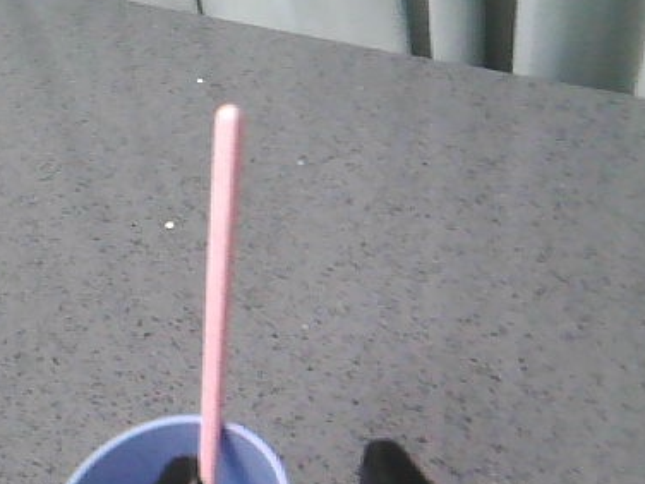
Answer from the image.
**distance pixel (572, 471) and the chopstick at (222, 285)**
About 19.5 centimeters

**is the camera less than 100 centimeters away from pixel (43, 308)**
Yes

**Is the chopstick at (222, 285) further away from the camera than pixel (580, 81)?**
No

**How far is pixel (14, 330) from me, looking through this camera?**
About 47.5 centimeters

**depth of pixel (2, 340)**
About 47.1 centimeters

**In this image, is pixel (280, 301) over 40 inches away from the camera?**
No

